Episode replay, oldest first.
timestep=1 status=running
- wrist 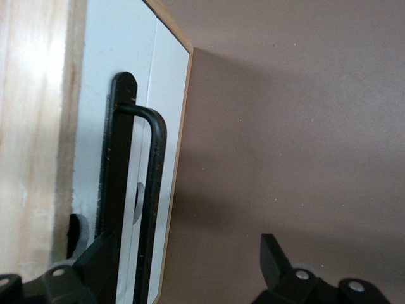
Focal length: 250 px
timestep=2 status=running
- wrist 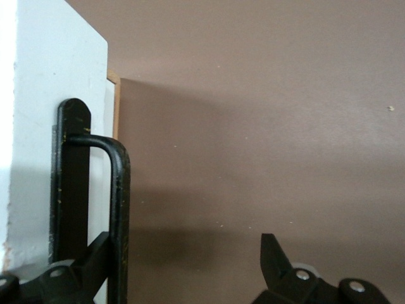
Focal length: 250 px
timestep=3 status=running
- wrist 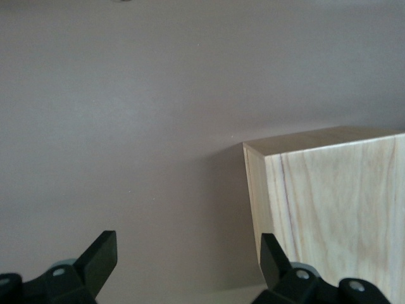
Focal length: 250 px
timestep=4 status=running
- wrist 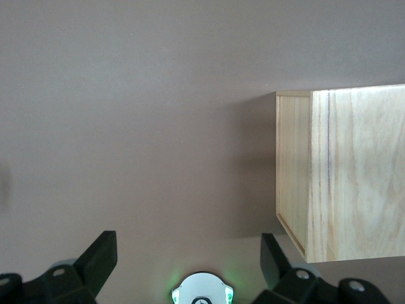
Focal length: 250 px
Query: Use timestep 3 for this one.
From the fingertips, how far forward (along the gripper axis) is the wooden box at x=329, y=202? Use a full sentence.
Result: The fingertips would draw even with the wooden box at x=329, y=202 after a forward move of 26.4cm.
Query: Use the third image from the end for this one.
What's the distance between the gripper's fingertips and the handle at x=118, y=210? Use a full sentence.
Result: Measured at the fingertips, my distance to the handle at x=118, y=210 is 5.6cm.
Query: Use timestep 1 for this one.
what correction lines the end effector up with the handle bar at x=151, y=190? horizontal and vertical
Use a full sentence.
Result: To point right at the handle bar at x=151, y=190, I need to shift 2.4cm left and 3.9cm up.
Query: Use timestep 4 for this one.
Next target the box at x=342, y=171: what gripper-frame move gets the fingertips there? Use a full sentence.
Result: Expressed in the hand's own frame, the displacement to the box at x=342, y=171 is 26.5cm right, 0.5cm up and 29.0cm forward.
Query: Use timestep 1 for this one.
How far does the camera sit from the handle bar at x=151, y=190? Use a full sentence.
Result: The camera is separated from the handle bar at x=151, y=190 by 15.9cm.
